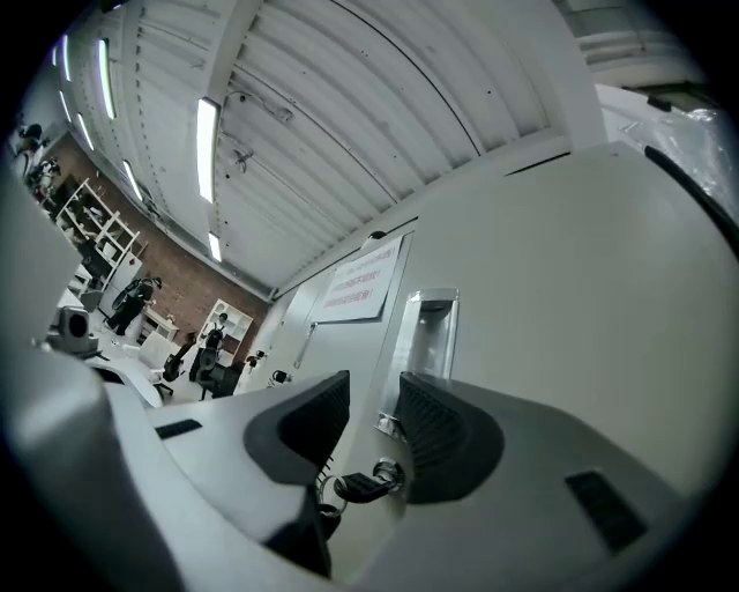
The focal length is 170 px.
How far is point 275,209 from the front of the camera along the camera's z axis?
187.1cm

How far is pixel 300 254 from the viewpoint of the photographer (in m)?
2.630

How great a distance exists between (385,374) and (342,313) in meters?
0.155

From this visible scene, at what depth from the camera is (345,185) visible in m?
1.400

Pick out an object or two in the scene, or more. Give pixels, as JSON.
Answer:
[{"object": "lock", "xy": [367, 483]}, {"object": "handle", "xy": [430, 334]}]

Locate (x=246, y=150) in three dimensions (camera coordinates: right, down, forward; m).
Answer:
(-0.977, -1.078, 0.958)

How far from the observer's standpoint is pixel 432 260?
0.208m

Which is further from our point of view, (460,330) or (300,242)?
(300,242)

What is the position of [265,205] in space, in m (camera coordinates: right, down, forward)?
(-1.329, -1.048, 1.833)

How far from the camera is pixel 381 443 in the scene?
12.8 cm

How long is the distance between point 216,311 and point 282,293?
1798mm

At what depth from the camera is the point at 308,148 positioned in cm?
114.2

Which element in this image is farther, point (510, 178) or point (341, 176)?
point (341, 176)

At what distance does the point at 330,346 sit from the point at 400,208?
1324 millimetres

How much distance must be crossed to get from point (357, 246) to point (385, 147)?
0.912m

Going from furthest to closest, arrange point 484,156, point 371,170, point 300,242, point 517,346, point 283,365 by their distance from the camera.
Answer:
point 300,242
point 371,170
point 484,156
point 283,365
point 517,346

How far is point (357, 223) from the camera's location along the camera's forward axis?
177.3 centimetres

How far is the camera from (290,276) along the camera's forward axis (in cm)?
351.4
